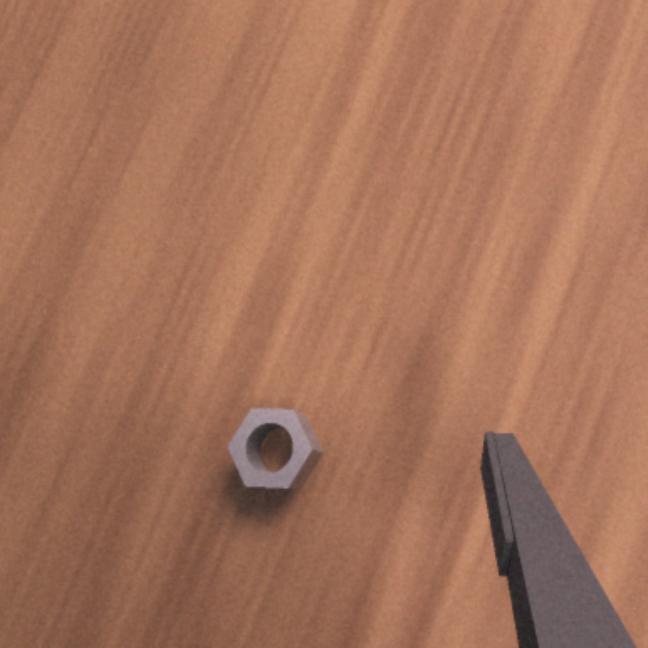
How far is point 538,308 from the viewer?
208mm

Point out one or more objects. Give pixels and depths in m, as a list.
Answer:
- nut [254, 440]: 0.215 m

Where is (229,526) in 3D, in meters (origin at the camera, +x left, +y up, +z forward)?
(0.024, -0.052, 0.217)

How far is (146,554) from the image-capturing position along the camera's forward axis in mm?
222

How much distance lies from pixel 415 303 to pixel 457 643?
8.3 centimetres

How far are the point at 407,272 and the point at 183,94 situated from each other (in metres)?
0.089

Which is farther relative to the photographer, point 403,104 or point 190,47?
point 190,47

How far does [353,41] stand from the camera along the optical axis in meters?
0.240

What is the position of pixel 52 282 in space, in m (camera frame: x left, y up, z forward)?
(0.079, 0.012, 0.250)

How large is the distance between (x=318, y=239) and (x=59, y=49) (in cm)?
11.0

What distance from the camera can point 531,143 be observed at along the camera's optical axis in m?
0.218

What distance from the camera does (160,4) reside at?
0.860 feet

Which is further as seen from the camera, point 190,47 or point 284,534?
point 190,47

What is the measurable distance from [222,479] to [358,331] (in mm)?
52

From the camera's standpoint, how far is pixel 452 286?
21.5cm

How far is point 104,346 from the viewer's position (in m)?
0.240

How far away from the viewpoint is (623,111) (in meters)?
0.213
